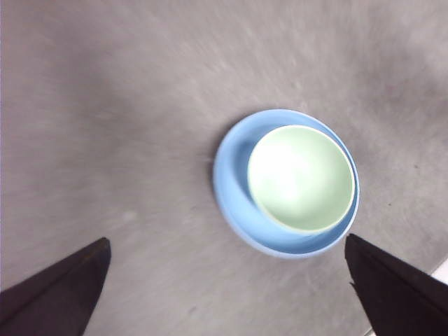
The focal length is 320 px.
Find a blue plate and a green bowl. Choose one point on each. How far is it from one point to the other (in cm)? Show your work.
Blue plate: pixel (259, 231), depth ≈ 41.2 cm
Green bowl: pixel (301, 178), depth ≈ 44.6 cm
Difference in the image plane ≈ 9.2 cm
Depth difference = 44.6 − 41.2 = 3.4 cm
Distance = √(difference in the image plane² + depth difference²) = √(9.2² + 3.4²) = 9.8 cm
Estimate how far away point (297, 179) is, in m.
0.45
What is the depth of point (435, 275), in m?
0.46
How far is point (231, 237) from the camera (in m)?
0.41
